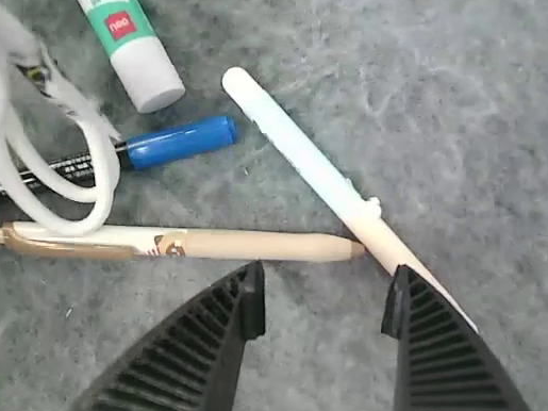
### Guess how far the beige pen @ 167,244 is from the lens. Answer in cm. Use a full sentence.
The range from the camera to the beige pen @ 167,244 is 18.6cm.

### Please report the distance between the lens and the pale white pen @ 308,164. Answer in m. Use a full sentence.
From the viewpoint of this photo, the pale white pen @ 308,164 is 0.188m away.

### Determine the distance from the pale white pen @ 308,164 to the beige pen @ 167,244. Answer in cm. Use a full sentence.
The real-world distance between the pale white pen @ 308,164 and the beige pen @ 167,244 is approximately 6.2cm.

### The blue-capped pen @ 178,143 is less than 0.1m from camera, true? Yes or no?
No.

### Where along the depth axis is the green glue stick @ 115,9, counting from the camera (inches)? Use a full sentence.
In this image, the depth of the green glue stick @ 115,9 is roughly 7.5in.

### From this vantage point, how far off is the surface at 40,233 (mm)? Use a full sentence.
From the viewpoint of this photo, the surface at 40,233 is 187mm away.

